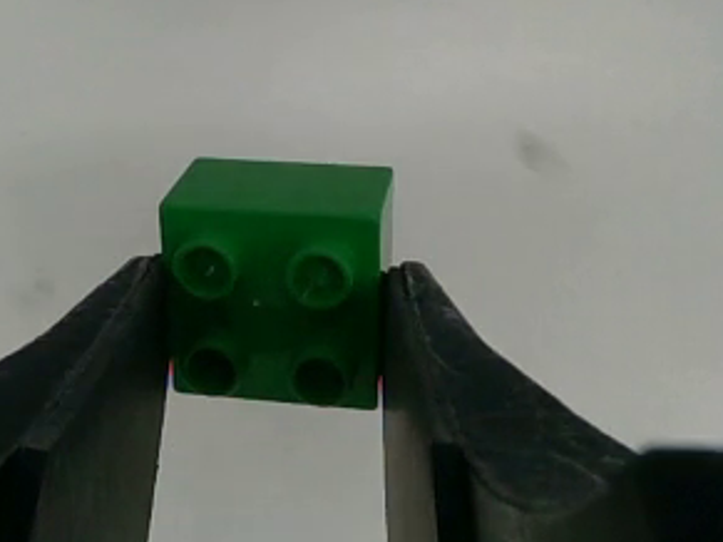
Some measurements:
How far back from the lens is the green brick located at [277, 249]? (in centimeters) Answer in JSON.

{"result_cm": 13.6}

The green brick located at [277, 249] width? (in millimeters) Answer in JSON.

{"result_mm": 29}

